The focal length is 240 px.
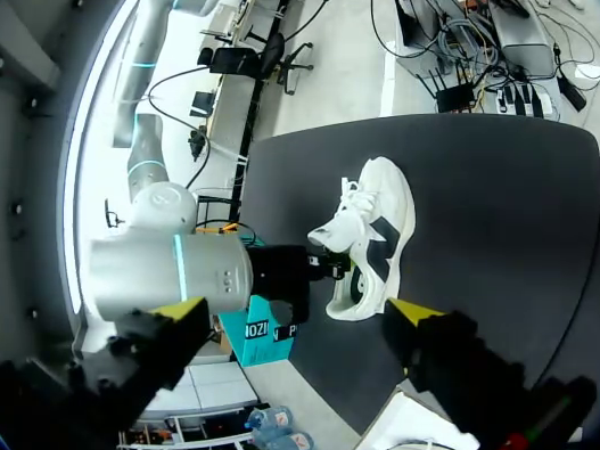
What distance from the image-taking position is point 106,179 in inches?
91.93

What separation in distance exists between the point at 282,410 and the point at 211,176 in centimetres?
307.2

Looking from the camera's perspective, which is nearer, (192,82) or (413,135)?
(413,135)

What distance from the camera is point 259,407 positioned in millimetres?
2284

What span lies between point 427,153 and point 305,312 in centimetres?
32.6

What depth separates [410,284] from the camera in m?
0.378

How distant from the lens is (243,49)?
6.721 feet

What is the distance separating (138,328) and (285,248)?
0.242 metres

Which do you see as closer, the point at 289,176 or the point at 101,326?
the point at 289,176

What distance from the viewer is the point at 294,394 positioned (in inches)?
76.26

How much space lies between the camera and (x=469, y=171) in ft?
0.967

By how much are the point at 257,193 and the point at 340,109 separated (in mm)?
1189

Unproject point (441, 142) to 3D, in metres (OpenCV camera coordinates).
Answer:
(0.239, -0.136, 0.337)

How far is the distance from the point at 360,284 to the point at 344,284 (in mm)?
30

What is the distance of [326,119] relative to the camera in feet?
6.158

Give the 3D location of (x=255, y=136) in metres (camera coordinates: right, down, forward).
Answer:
(-0.625, -1.260, 3.203)

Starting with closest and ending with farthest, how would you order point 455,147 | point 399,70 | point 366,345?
point 455,147, point 366,345, point 399,70

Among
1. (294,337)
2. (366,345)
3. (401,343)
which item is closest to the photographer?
(401,343)

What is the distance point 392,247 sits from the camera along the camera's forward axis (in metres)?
0.367

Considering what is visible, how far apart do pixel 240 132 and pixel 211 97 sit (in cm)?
75.1

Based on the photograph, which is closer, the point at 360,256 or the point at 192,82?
the point at 360,256

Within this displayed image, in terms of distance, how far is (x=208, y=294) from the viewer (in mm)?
225

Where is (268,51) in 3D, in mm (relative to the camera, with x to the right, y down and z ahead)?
(-311, -1761, 1966)
